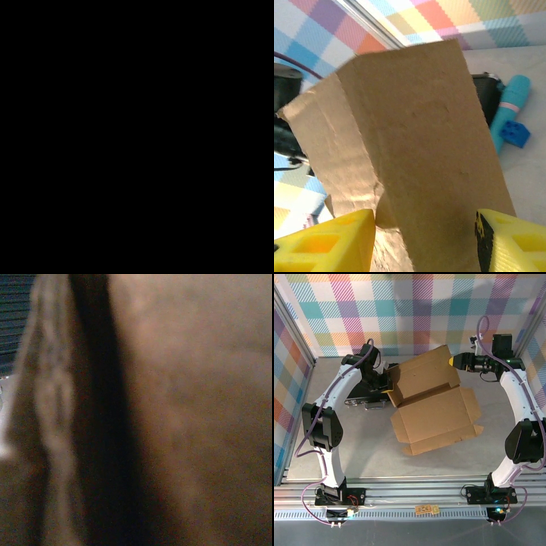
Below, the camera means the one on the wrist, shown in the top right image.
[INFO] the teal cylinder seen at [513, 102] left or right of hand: Right.
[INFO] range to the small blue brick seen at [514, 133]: 377 mm.
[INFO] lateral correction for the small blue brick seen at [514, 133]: Right by 156 mm.
